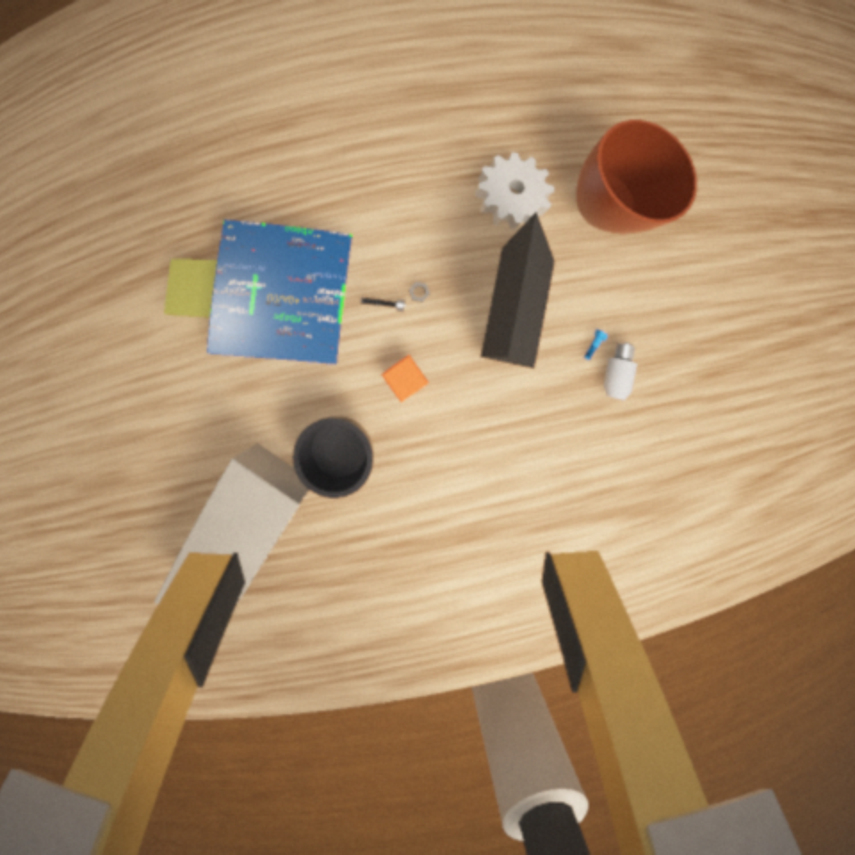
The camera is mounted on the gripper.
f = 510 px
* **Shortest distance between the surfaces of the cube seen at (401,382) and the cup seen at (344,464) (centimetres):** 3.0 cm
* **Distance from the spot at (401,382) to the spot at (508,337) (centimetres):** 9.1 cm
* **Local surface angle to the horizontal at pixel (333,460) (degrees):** 0°
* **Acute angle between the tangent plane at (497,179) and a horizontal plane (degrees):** 1°
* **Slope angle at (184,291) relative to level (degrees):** 0°
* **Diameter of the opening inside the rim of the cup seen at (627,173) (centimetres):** 6.7 cm
